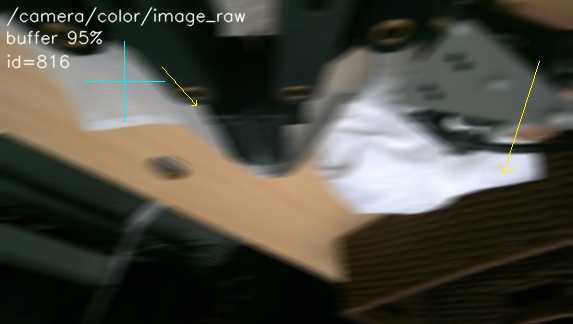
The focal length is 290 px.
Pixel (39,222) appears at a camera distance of 1640 millimetres.
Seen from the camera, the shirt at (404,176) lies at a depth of 310 millimetres.
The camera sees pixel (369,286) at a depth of 428 millimetres.
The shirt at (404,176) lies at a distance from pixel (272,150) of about 247 millimetres.
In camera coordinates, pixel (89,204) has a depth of 1530 millimetres.
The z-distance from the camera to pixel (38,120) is 367 millimetres.
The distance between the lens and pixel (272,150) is 100 millimetres.
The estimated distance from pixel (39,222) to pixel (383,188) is 2016 millimetres.
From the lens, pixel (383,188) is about 325 millimetres away.
